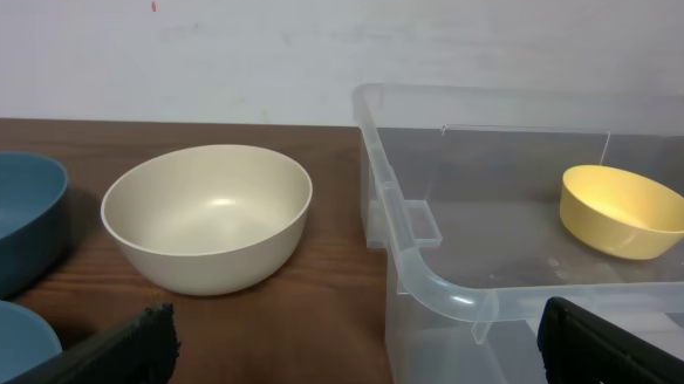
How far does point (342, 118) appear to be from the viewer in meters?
0.60

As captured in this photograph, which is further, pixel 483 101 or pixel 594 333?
pixel 483 101

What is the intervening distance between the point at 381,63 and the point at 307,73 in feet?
0.36

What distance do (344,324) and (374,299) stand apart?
3.5 centimetres

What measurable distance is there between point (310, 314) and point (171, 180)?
0.18m

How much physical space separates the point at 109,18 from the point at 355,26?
333mm

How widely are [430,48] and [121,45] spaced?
1.433 feet

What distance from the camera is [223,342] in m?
0.27

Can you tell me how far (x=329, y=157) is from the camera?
0.51 m

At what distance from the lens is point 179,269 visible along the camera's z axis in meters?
0.26

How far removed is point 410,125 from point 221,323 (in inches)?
9.46

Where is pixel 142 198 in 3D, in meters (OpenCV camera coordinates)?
(-0.171, 0.006, 0.329)

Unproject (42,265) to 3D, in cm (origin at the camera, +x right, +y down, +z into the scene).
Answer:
(-23.1, 5.6, 29.6)

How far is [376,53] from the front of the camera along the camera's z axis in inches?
21.43

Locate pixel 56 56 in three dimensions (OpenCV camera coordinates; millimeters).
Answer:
(-402, -191, 536)

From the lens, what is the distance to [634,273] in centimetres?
34.5

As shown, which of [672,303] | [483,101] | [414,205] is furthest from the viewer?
[414,205]

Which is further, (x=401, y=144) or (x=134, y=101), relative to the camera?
(x=134, y=101)

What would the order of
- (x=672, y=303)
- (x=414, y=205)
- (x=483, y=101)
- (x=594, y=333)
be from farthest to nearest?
(x=414, y=205), (x=483, y=101), (x=672, y=303), (x=594, y=333)

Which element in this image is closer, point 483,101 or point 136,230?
point 136,230

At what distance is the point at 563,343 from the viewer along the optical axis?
3.30 inches

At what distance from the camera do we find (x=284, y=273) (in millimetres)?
327

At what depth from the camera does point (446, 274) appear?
0.34 metres
